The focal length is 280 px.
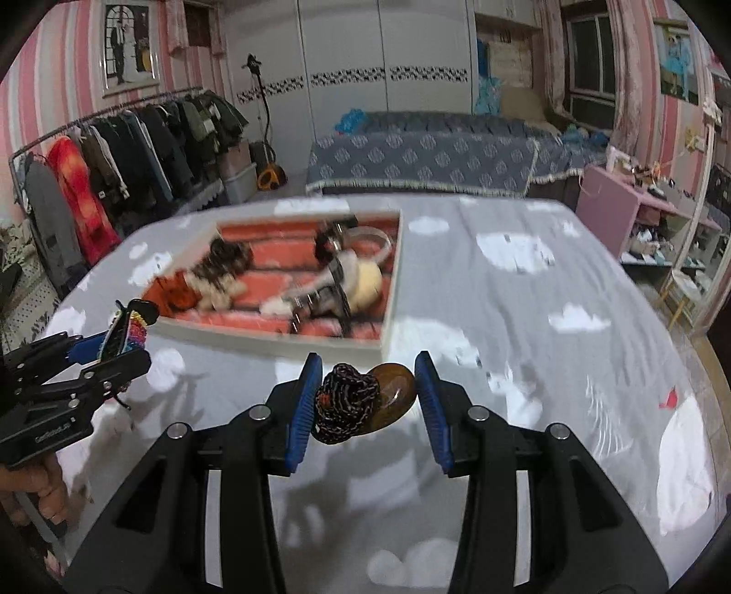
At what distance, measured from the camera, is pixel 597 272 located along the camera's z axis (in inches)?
10.94

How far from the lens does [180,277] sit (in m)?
0.311

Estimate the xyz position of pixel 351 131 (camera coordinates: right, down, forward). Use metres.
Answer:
(-0.120, -1.434, 2.248)

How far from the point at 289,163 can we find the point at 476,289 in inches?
140.95

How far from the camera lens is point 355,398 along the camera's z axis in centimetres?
10.2

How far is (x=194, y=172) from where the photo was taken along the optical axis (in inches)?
70.57

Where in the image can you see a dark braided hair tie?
[361,405]

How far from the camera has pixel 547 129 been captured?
2159mm

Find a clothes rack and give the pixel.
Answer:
(114,156)

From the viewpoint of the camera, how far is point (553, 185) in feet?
4.375

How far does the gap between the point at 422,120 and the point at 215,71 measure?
259.6 cm

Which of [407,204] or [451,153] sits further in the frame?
[451,153]

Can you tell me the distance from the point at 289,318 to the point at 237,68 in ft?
12.618

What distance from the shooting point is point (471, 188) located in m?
1.419

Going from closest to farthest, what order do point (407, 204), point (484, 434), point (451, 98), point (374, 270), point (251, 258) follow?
point (484, 434)
point (374, 270)
point (251, 258)
point (407, 204)
point (451, 98)

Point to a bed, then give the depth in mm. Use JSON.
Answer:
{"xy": [434, 156], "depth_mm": 1341}

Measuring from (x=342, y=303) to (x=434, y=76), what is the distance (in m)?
3.447

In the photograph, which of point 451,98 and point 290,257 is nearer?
point 290,257

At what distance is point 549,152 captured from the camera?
1222 mm

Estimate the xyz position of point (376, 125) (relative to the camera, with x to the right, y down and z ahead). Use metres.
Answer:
(0.115, -1.620, 2.425)
